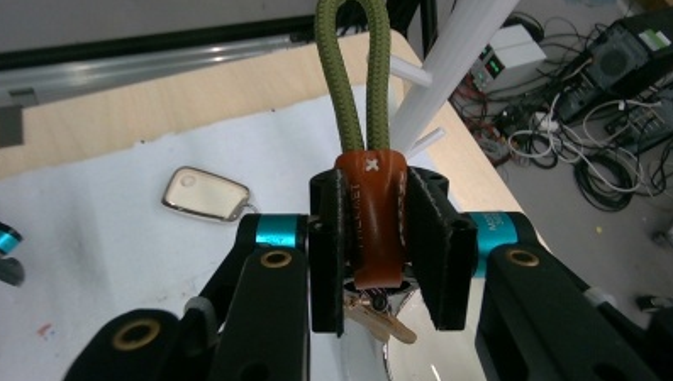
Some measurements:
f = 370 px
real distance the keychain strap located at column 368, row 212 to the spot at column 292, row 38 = 52.0 inches.
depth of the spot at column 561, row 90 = 52.2 inches.
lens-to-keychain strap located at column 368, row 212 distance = 3.6 inches.
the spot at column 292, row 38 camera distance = 50.6 inches.
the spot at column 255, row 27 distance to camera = 48.7 inches.
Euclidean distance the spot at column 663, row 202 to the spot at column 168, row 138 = 65.6 inches.
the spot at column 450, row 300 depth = 3.0 inches.
